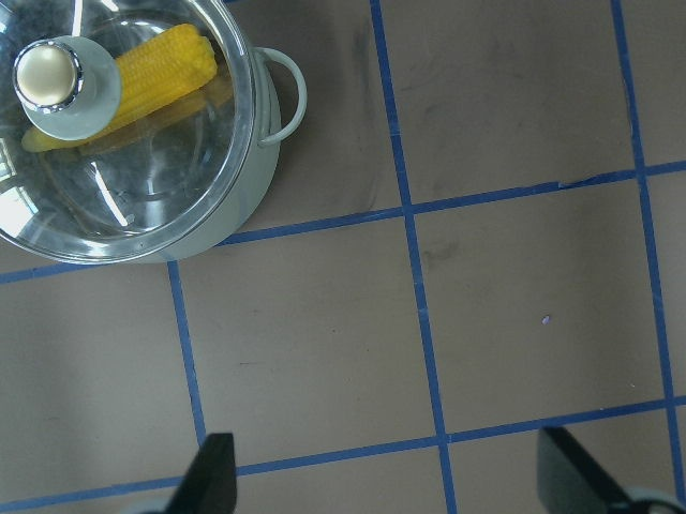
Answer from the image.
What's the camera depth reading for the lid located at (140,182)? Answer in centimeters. Around 45.2cm.
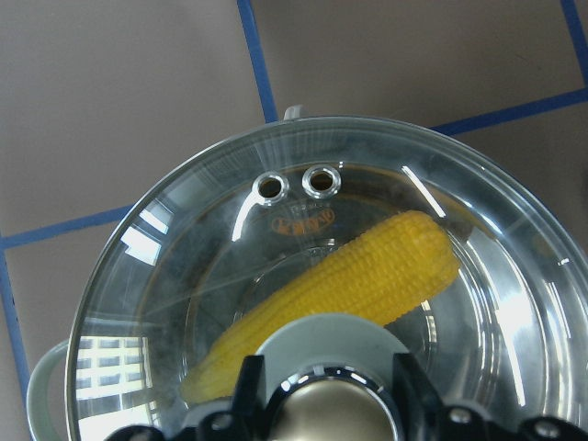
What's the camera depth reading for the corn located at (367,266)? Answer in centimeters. Around 23.2cm.
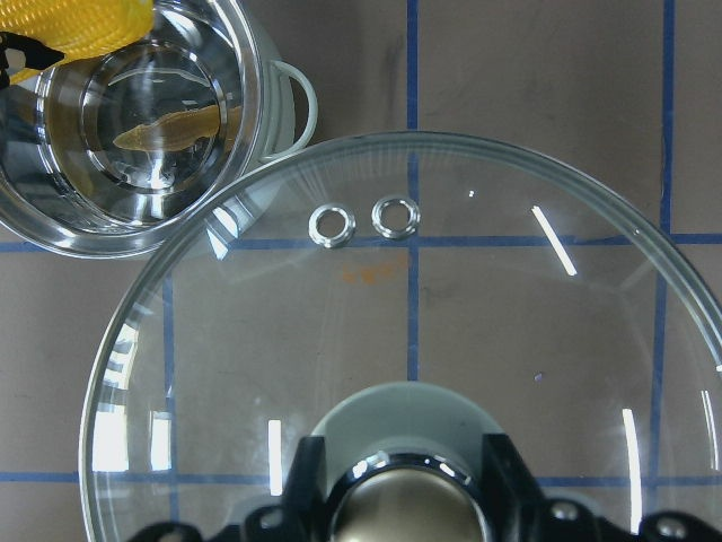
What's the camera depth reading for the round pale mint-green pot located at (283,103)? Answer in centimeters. Around 40.4cm.
